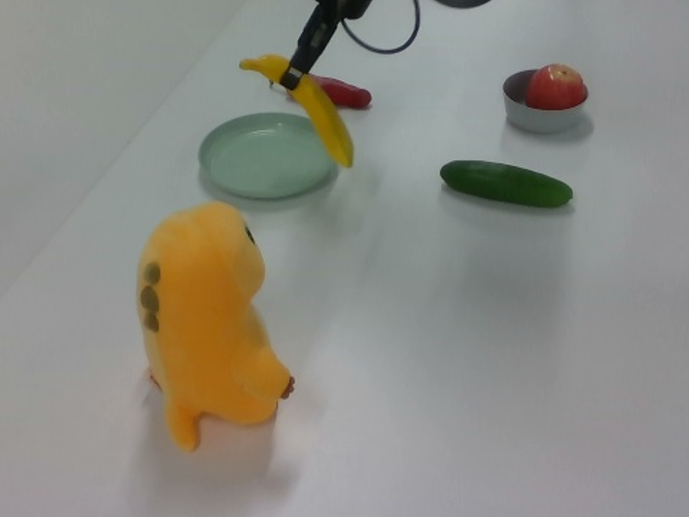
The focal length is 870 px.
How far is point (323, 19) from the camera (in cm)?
103.3
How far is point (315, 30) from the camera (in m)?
1.04
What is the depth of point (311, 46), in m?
1.03
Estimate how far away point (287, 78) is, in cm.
110.1
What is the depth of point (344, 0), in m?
1.01
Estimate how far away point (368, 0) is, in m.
1.02
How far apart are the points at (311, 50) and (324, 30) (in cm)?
2.9
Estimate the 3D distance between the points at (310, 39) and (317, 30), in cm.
1.8
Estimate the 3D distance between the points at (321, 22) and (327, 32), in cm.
1.4
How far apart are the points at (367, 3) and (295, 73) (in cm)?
13.0
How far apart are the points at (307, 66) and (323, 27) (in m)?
0.05
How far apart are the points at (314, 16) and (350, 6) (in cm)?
5.4
